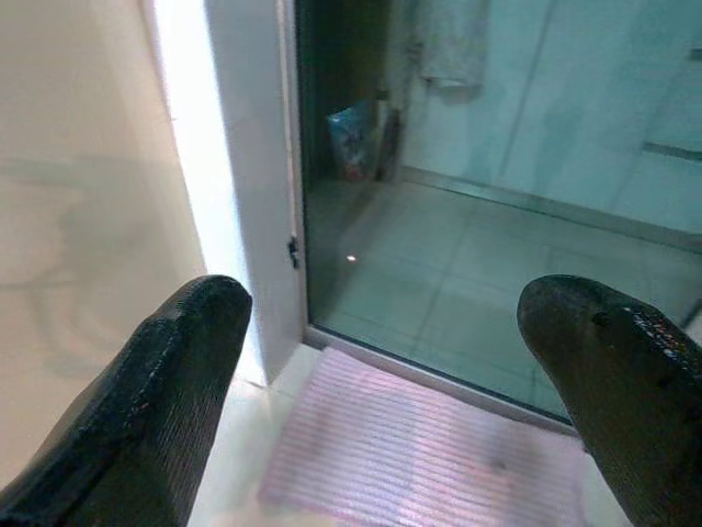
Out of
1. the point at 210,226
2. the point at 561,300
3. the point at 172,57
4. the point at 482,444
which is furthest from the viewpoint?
the point at 482,444

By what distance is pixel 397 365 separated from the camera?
0.929 meters

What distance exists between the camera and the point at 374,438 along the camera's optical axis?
84.4cm

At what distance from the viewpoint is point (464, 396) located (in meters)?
0.893

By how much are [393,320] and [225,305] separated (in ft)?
2.759

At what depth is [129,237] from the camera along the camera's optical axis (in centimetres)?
56.2

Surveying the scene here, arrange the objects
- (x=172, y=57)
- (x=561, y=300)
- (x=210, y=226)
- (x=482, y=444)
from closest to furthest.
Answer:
(x=561, y=300) < (x=172, y=57) < (x=210, y=226) < (x=482, y=444)

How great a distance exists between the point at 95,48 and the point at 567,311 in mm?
517

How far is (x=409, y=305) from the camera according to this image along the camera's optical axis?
2.874ft

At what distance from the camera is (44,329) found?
1.627ft

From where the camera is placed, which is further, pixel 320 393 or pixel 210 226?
pixel 320 393

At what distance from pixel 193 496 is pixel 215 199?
571mm

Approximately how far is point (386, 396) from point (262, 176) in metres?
0.516

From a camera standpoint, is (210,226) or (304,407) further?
(304,407)

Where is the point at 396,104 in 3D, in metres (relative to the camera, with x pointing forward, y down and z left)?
(0.798, -0.276, -0.081)

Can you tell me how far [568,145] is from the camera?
2.827 ft

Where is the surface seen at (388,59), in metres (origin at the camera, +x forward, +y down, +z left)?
(0.741, -0.332, -0.063)

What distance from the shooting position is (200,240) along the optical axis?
2.252ft

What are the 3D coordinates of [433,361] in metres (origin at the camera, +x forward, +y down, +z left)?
(0.917, 0.214, -0.171)

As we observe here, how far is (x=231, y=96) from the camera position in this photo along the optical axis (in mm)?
537

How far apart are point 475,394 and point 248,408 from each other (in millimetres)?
454

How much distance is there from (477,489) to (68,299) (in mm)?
707

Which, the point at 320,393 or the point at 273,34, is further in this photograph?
the point at 320,393
